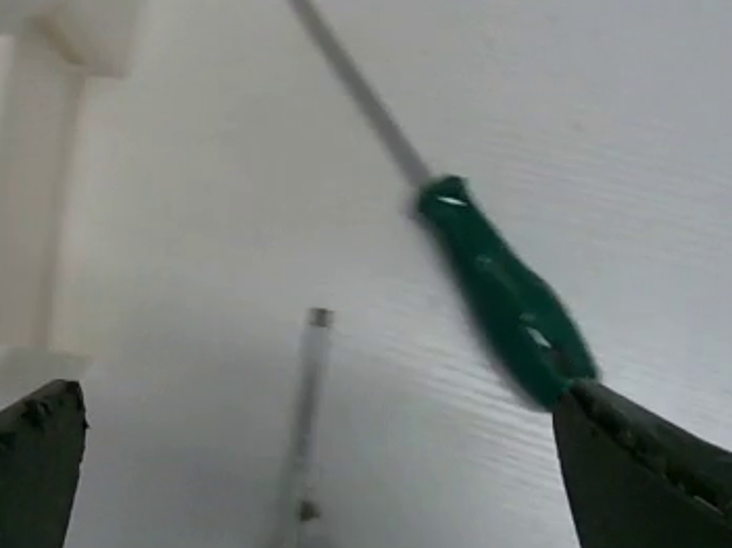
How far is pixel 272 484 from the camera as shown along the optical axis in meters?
0.313

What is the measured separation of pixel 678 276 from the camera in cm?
32.2

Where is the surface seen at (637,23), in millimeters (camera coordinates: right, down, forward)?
(110, -102, 337)

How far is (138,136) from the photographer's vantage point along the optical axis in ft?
1.099

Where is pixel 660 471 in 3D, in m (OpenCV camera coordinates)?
(0.037, 0.025, 0.104)

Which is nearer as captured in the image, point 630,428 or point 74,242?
point 630,428

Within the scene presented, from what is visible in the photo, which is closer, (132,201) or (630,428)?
(630,428)

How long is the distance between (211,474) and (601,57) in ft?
0.746

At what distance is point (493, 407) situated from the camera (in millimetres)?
316

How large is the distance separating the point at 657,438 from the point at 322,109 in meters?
0.247

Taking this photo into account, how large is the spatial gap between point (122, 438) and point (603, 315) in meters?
0.193

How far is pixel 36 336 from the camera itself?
1.063ft

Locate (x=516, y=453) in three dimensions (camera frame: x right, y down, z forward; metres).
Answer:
(0.057, 0.068, 0.313)

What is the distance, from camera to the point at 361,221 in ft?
1.074

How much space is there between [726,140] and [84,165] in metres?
0.259

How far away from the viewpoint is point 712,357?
317mm

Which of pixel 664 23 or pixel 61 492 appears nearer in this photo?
pixel 61 492

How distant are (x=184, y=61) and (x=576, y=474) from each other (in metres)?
0.259

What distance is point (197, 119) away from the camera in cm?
33.5

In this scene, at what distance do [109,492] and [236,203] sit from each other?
0.124 metres

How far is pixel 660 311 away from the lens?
320mm
